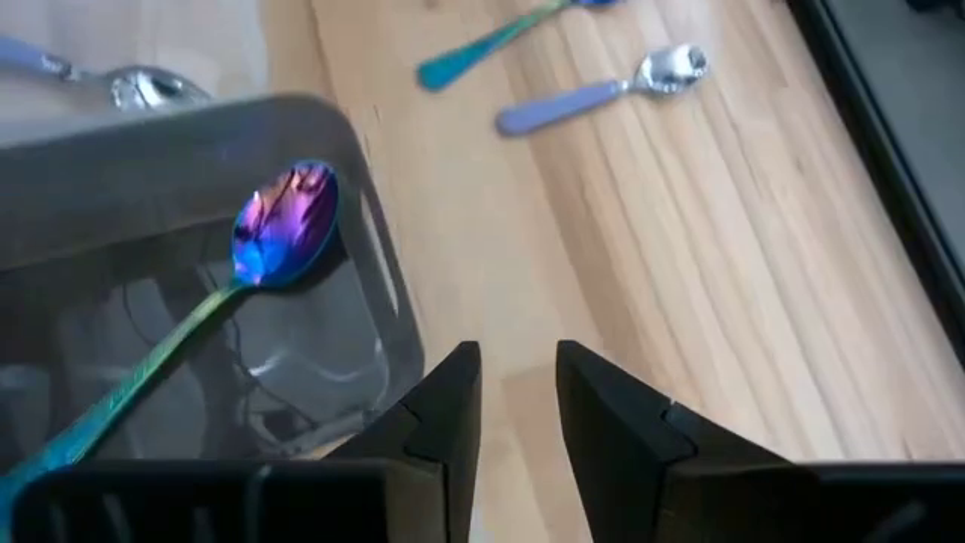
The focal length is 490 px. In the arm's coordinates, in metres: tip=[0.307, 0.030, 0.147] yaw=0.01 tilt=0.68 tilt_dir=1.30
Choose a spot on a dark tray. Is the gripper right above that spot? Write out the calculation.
Dark tray: at (128, 190)
Where the gripper would land: (432, 394)
Offset right in the image ≈ -0.144 m
Offset up in the image ≈ 0.082 m
Image right, in the arm's axes = (cos(yaw), sin(yaw)) = (cos(0.01), sin(0.01)) = (1.000, 0.010)
Image up, in the arm's axes = (-sin(yaw), cos(yaw)) = (-0.010, 1.000)
Move = offset right · image right + offset up · image up = -0.144 · (1.000, 0.010) + 0.082 · (-0.010, 1.000) = (-0.145, 0.081) m
Target = tip + move = (0.307, 0.030) + (-0.145, 0.081) = (0.162, 0.111) m
Distance to move = √((-0.145)² + 0.081²) = 0.166 m
Lined up (within 0.02 m)? 0.166 ≥ 0.02, so no
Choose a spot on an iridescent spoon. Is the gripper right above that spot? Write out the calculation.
Iridescent spoon: at (441, 70)
Where the gripper would land: (432, 394)
Offset right in the image ≈ -0.002 m
Offset up in the image ≈ 0.201 m
Image right, in the arm's axes = (cos(yaw), sin(yaw)) = (cos(0.01), sin(0.01)) = (1.000, 0.010)
Image up, in the arm's axes = (-sin(yaw), cos(yaw)) = (-0.010, 1.000)
Move = offset right · image right + offset up · image up = -0.002 · (1.000, 0.010) + 0.201 · (-0.010, 1.000) = (-0.004, 0.201) m
Target = tip + move = (0.307, 0.030) + (-0.004, 0.201) = (0.303, 0.231) m
Distance to move = √((-0.004)² + 0.201²) = 0.201 m
Lined up (within 0.02 m)? 0.201 ≥ 0.02, so no
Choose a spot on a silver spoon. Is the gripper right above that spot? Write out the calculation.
Silver spoon: at (671, 70)
Where the gripper would land: (432, 394)
Offset right in the image ≈ 0.157 m
Offset up in the image ≈ 0.221 m
Image right, in the arm's axes = (cos(yaw), sin(yaw)) = (cos(0.01), sin(0.01)) = (1.000, 0.010)
Image up, in the arm's axes = (-sin(yaw), cos(yaw)) = (-0.010, 1.000)
Move = offset right · image right + offset up · image up = 0.157 · (1.000, 0.010) + 0.221 · (-0.010, 1.000) = (0.155, 0.223) m
Target = tip + move = (0.307, 0.030) + (0.155, 0.223) = (0.462, 0.253) m
Distance to move = √(0.155² + 0.223²) = 0.272 m
Lined up (within 0.02 m)? 0.272 ≥ 0.02, so no
